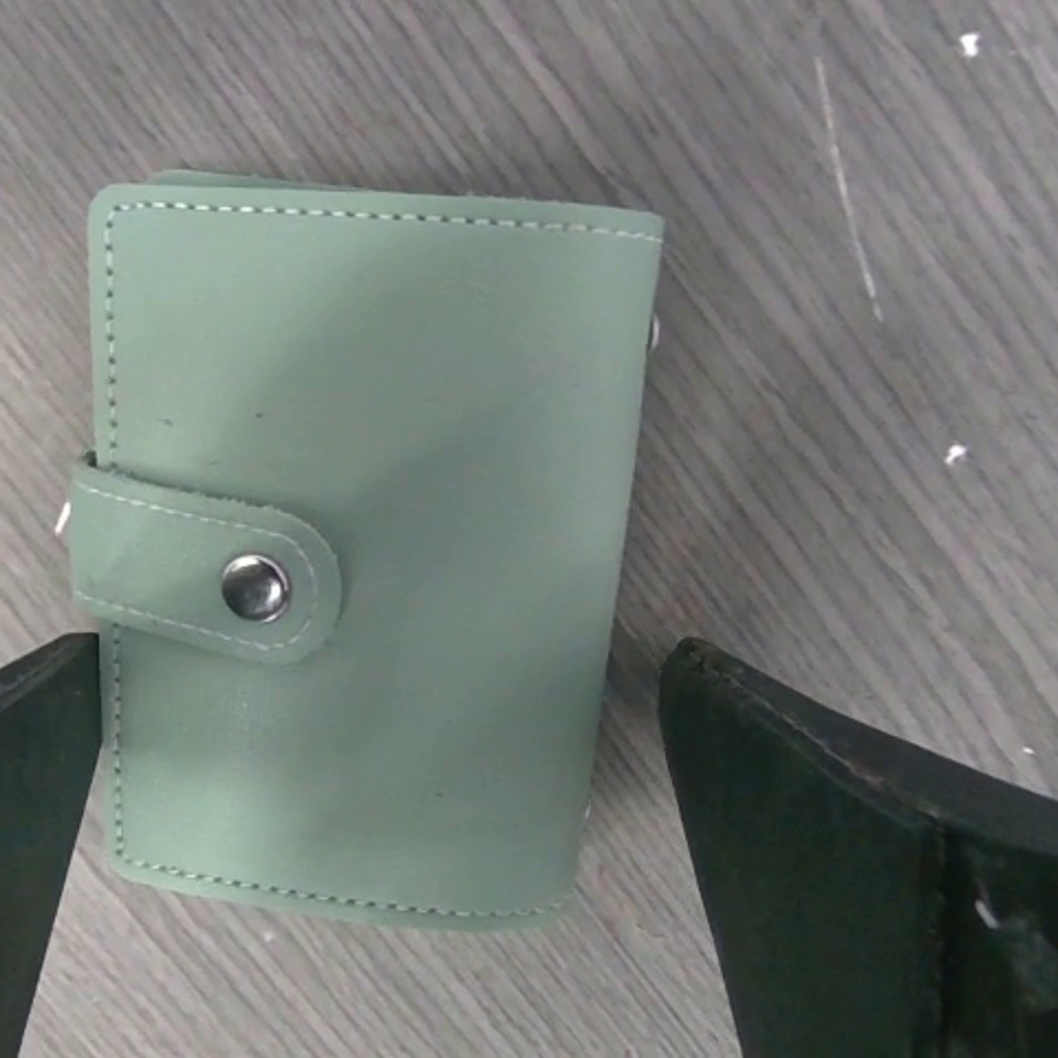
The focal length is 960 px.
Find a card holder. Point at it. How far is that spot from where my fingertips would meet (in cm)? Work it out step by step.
Where the fingertips would meet: pixel (376, 656), depth: about 14.9 cm
Card holder: pixel (351, 474), depth: about 12.6 cm
Forward = object depth - fingertip depth = 12.6 - 14.9 = -2.3 cm
Right of the fingertips: about -0.3 cm
Down from the fingertips: about -2.7 cm
Straight-line distance = sqrt(forward^2 + right^2 + down^2) = sqrt((-2.3)^2 + (-0.3)^2 + (-2.7)^2) = 3.6 cm
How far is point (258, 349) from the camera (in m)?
0.12
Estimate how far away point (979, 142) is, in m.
0.13
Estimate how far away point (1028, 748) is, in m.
0.15
